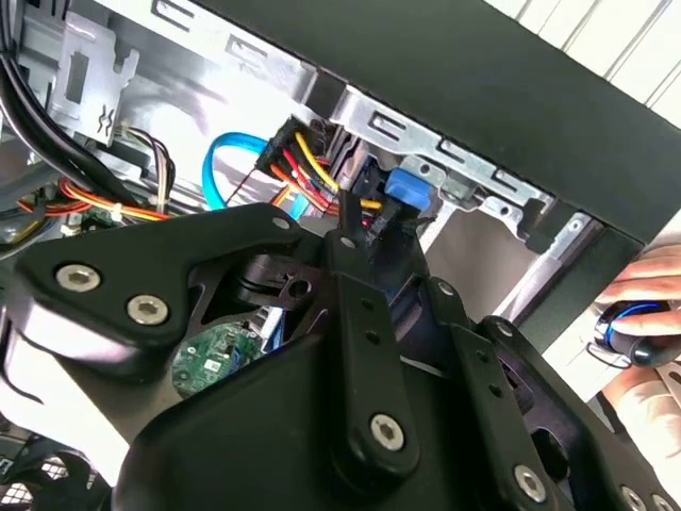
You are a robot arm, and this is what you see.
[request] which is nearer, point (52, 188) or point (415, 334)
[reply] point (415, 334)
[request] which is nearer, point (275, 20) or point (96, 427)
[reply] point (96, 427)
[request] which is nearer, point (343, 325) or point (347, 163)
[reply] point (343, 325)
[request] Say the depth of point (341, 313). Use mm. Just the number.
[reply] 86
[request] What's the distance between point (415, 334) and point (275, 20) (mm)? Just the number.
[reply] 94
